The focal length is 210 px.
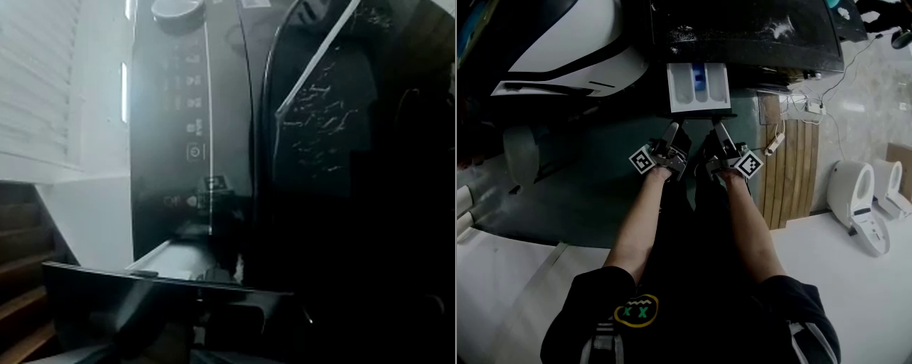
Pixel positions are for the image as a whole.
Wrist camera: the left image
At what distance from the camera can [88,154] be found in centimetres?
257.3

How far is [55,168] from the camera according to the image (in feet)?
5.600

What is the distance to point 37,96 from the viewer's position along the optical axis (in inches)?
66.58

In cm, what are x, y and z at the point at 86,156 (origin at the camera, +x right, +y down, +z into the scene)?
(-189.3, -46.4, 249.5)

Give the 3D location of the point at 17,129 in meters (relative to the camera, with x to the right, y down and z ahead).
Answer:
(-1.918, -0.670, 1.401)

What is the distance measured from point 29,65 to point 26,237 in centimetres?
185.8

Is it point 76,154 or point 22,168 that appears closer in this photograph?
point 22,168

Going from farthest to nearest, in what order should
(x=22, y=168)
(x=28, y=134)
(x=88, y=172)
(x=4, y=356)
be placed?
(x=88, y=172) → (x=28, y=134) → (x=22, y=168) → (x=4, y=356)

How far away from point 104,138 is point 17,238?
239.2 centimetres

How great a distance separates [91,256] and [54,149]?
4.691 ft

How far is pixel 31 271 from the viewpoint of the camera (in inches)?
38.29

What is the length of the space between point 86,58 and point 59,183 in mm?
2173

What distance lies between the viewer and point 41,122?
1.753m

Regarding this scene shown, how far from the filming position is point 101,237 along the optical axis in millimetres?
1563

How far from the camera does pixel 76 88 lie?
2.351 metres

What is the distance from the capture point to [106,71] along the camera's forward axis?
3194 mm

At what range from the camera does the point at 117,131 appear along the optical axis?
3577 mm

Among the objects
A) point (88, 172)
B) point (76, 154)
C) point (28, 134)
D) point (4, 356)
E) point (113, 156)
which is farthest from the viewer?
point (113, 156)

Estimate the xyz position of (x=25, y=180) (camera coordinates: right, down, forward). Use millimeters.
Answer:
(-1689, -131, 1281)

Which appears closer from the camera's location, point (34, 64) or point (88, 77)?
point (34, 64)

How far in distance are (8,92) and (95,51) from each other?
6.468ft

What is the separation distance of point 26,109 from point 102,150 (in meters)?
1.505
